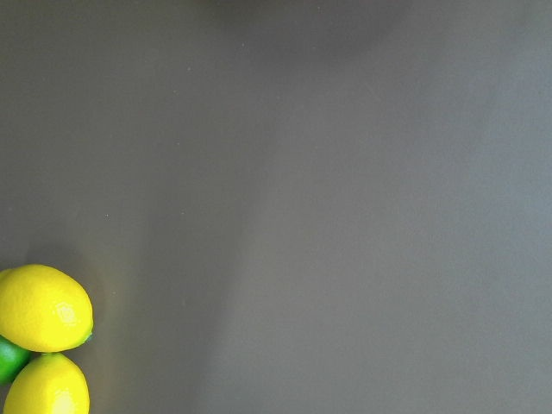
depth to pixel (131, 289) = 15.0 inches.
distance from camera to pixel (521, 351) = 14.5 inches.
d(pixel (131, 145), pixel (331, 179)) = 7.5 inches.
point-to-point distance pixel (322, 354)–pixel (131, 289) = 7.5 inches.
